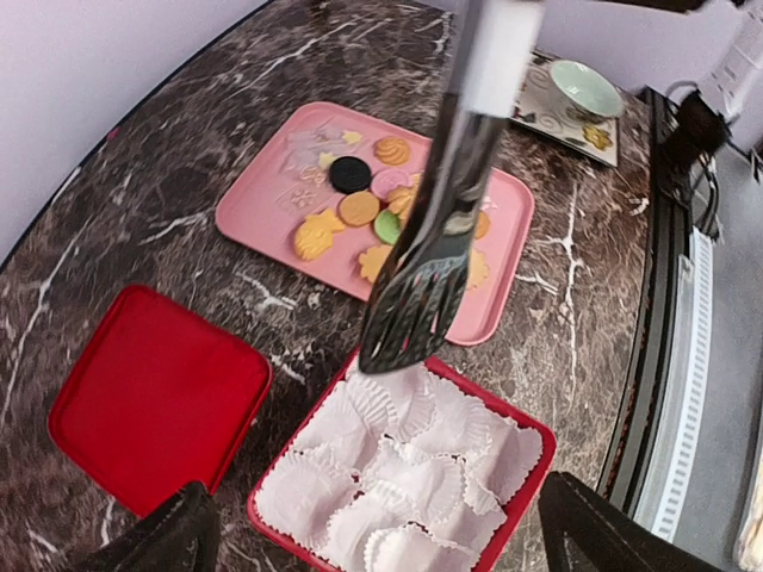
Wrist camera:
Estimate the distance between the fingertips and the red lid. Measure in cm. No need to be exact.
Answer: About 31 cm
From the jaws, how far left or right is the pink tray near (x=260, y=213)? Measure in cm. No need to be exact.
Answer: Left: 12 cm
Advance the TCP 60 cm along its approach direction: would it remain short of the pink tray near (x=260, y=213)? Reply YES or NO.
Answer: NO
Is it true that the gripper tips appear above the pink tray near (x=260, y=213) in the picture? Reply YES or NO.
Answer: NO
